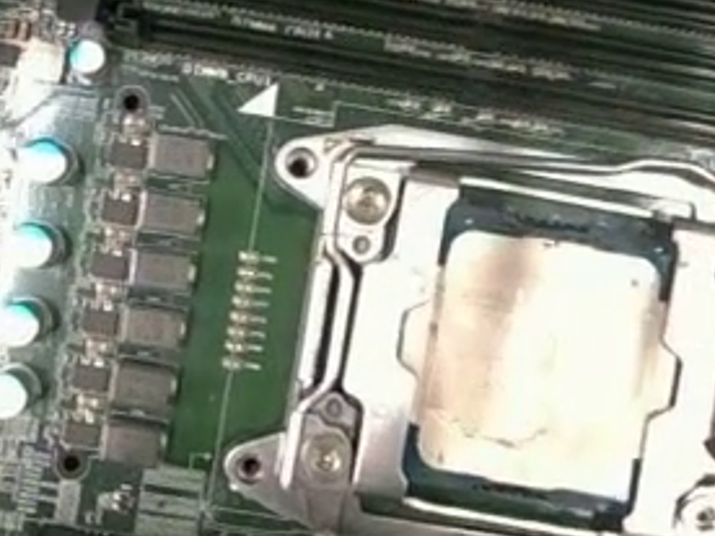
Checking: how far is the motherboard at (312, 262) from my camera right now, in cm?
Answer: ~18.9 centimeters
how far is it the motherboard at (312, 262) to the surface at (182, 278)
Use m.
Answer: ~0.024 meters
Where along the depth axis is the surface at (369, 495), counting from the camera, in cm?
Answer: ~18.8 centimeters
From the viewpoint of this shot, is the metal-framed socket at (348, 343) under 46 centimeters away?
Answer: yes
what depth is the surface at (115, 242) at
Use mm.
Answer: ~185 millimeters
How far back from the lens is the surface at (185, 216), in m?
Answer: ~0.179 meters
